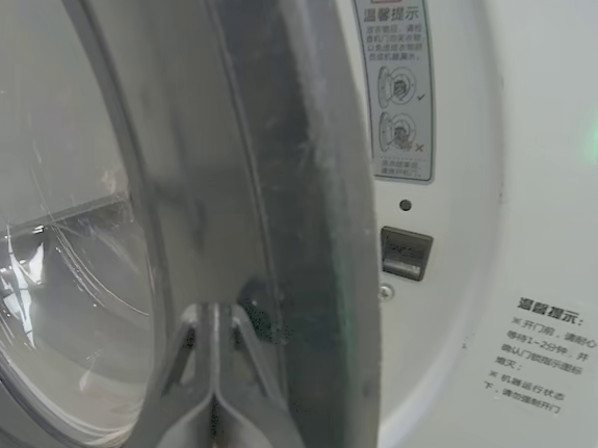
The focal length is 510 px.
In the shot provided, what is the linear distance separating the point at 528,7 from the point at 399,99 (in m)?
0.052

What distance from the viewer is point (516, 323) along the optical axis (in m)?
0.214

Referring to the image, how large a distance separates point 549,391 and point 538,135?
0.100 m

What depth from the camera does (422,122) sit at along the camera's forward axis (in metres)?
0.222

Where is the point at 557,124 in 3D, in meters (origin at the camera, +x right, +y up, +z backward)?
(0.082, 0.031, -0.190)

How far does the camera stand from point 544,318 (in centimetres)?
21.0

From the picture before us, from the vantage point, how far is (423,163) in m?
0.227

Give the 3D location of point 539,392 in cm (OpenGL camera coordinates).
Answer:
(9.6, -6.8, -21.9)

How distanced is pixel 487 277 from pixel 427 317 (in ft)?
0.120

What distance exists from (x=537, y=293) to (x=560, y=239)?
0.072 feet

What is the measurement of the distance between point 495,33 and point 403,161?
0.180ft

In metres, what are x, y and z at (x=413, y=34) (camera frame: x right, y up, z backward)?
(0.040, 0.069, -0.214)

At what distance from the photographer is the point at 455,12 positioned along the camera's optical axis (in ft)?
0.673

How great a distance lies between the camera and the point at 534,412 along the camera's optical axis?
0.729 feet

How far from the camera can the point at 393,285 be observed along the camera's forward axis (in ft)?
0.808

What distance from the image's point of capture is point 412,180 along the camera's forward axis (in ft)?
0.756

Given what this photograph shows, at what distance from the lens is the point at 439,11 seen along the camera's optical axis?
0.682ft
